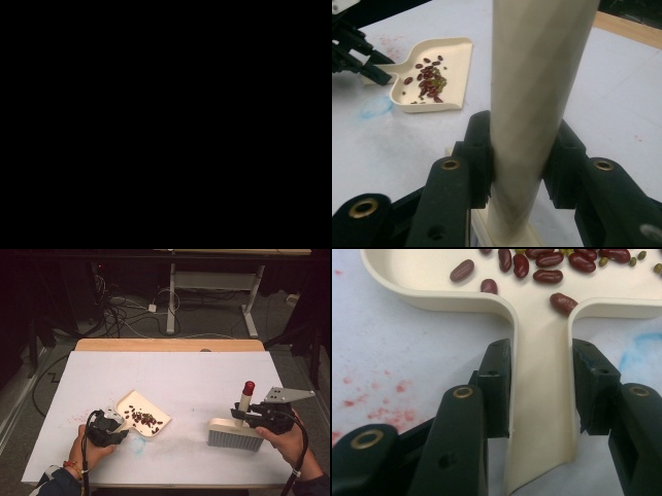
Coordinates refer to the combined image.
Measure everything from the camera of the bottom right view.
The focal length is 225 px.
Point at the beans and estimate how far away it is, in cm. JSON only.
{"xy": [548, 274], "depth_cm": 11.1}
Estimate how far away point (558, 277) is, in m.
0.112
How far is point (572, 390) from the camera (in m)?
0.099
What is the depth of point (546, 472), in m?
0.092
